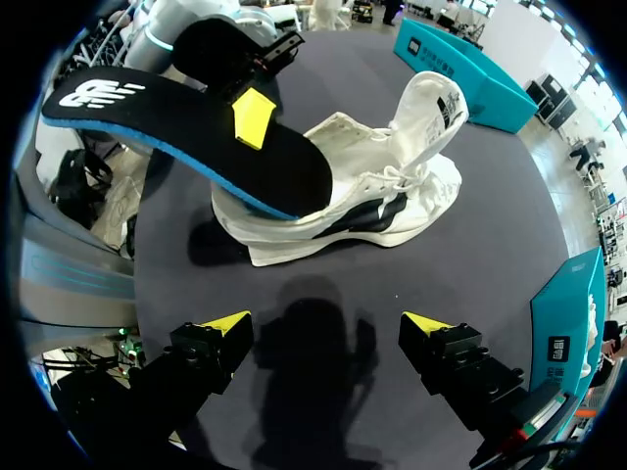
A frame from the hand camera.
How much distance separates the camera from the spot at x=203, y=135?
8.4 cm.

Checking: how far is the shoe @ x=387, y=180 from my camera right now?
14.5 cm.

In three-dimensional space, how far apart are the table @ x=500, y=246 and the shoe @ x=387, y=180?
27.2 cm.

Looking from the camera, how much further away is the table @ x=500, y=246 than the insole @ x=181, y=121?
18.2 cm.

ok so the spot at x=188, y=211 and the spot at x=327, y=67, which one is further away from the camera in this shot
The spot at x=327, y=67.

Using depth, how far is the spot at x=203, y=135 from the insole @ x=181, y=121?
1.5 cm.

